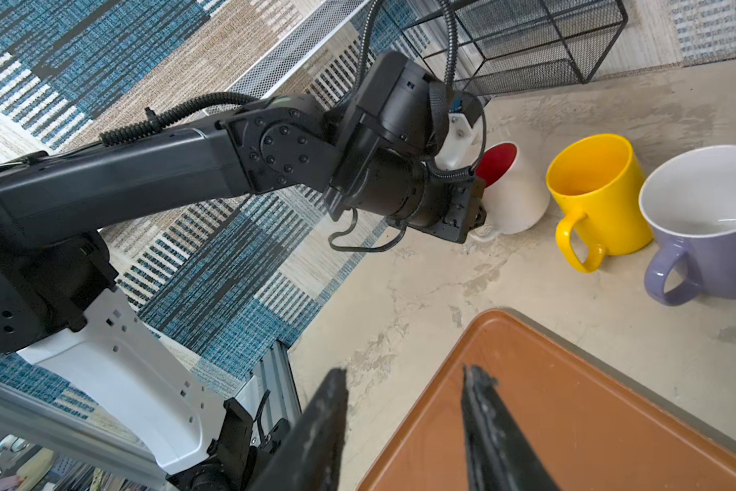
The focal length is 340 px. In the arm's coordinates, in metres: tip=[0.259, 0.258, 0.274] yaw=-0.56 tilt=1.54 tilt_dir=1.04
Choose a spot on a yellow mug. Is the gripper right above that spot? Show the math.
Yellow mug: at (598, 195)
Going straight down, the gripper lands: below the image
Offset right in the image ≈ 0.104 m
Offset up in the image ≈ 0.210 m
Image right, in the arm's axes = (cos(yaw), sin(yaw)) = (cos(-0.56), sin(-0.56)) = (0.847, -0.531)
Image up, in the arm's axes = (-sin(yaw), cos(yaw)) = (0.531, 0.847)
Move = offset right * image right + offset up * image up = 0.104 * (0.847, -0.531) + 0.210 * (0.531, 0.847) = (0.200, 0.123) m
Goal = tip + move = (0.259, 0.258) + (0.200, 0.123) = (0.459, 0.381) m
Distance to move = sqrt(0.200^2 + 0.123^2) = 0.235 m
Lined up (within 0.02 m)? 0.235 >= 0.02, so no
